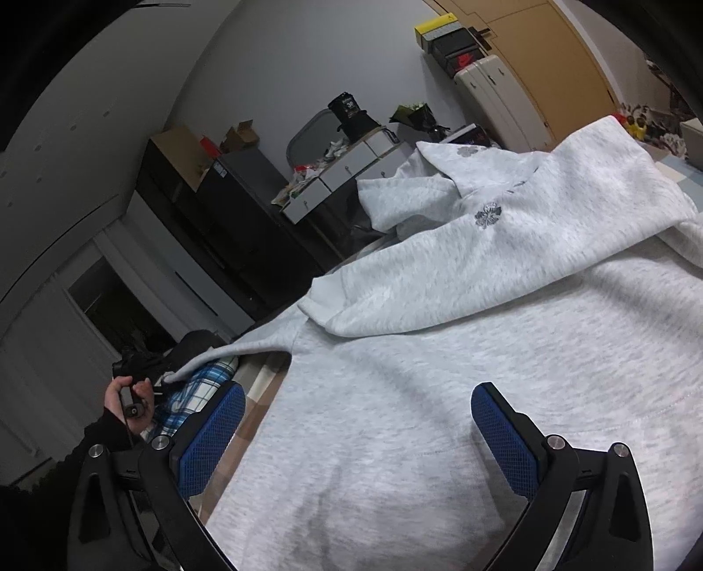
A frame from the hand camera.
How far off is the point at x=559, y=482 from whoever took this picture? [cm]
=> Looks like 4.4 cm.
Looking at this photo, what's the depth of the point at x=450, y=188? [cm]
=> Close to 33.9 cm.
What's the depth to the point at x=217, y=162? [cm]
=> Around 163.8 cm.
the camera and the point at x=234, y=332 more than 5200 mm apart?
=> no
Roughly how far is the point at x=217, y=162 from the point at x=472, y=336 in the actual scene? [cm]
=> Just about 214.2 cm.
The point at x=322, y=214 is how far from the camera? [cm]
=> Somewhere near 194.0 cm.
